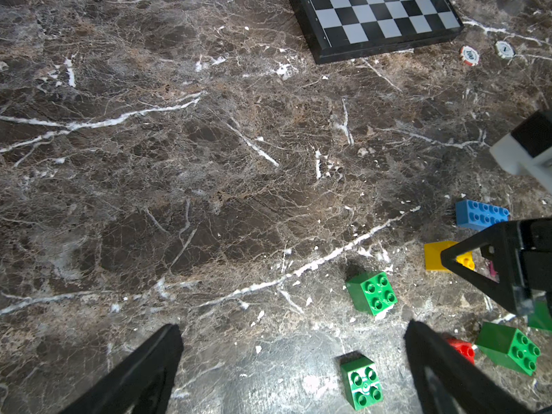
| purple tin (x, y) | Not in this picture |
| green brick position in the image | x=360, y=380 |
